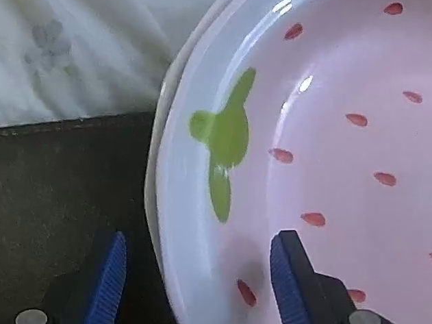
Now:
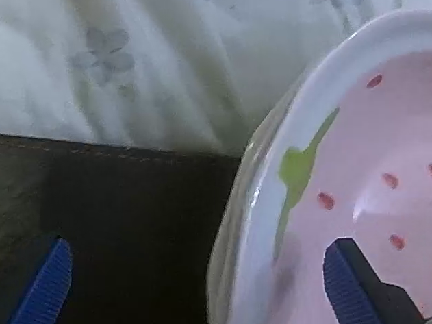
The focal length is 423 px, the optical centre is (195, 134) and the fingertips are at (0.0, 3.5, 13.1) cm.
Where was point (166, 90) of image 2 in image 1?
[105, 63]
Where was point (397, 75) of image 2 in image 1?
[321, 16]
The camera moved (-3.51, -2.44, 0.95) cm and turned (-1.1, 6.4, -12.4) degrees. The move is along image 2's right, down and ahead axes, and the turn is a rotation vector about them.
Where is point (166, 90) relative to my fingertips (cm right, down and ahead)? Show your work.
Match in image 1: (105, 63)
Lens distortion: small
With the camera's turn undone = (105, 63) rotated by (1.1, -6.4, 12.4) degrees = (73, 29)
Parallax in x = 73 - 166 = -93 px
Pixels from centre = 73 - 195 = -122 px
Depth = (focal length * move right - pixels from centre * move ahead) / parallax = (423 * (-3.51) - (-122) * 0.95) / (-93) = (-1484.73 - (-115.9)) / (-93) = -1368.83 / (-93) = 14.7 cm
Right of the camera = (x - centre x) * depth / focal length = (166 - 195) * 14.7 / 423 = -1.0 cm
Down from the camera = (y - centre y) * depth / focal length = (90 - 134) * 14.7 / 423 = -1.5 cm
Offset = (right, down, depth) - fingertips = (-1.0, -1.5, 14.7) - (0.0, 3.5, 13.1) = (-1.0, -5.0, 1.6) cm
Between the fingers? no
